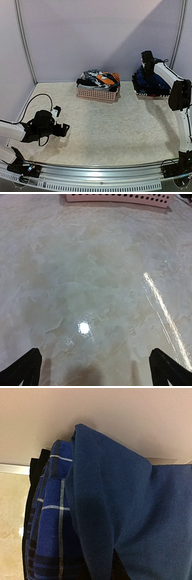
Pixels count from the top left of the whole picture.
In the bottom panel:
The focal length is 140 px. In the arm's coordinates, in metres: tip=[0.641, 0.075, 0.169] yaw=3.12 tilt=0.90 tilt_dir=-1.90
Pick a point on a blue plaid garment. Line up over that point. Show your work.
Blue plaid garment: pixel (50, 527)
Where the gripper would land: (70, 545)
Error right in the picture ≈ -0.038 m
Error up in the picture ≈ 0.021 m
Picture right, in the arm's axes = (cos(yaw), sin(yaw)) = (cos(3.12), sin(3.12)) = (-1.000, 0.022)
Picture up, in the arm's axes = (-sin(yaw), cos(yaw)) = (-0.022, -1.000)
Move = error right * picture right + error up * picture up = -0.038 * (-1.000, 0.022) + 0.021 * (-0.022, -1.000) = (0.038, -0.022) m
New position = tip + move = (0.641, 0.075) + (0.038, -0.022) = (0.679, 0.053) m
Distance to move = sqrt(0.038^2 + (-0.022)^2) = 0.044 m
Lined up already (within 0.02 m)? 0.044 >= 0.02, so no
